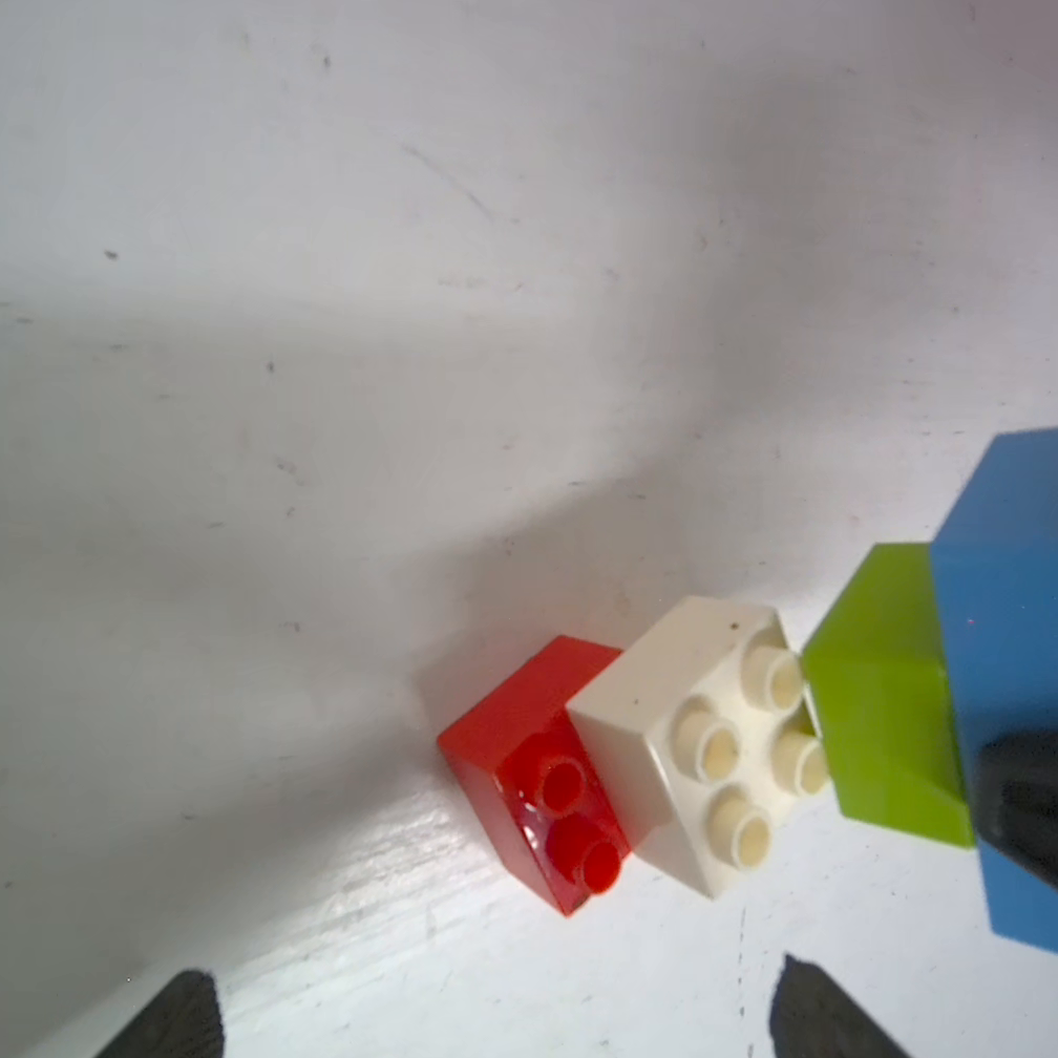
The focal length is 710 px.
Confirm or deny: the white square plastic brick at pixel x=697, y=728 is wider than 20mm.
yes
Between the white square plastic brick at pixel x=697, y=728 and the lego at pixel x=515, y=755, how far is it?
The distance is about 2.7cm.
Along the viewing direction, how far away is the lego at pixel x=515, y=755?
Its depth is about 10.8cm.
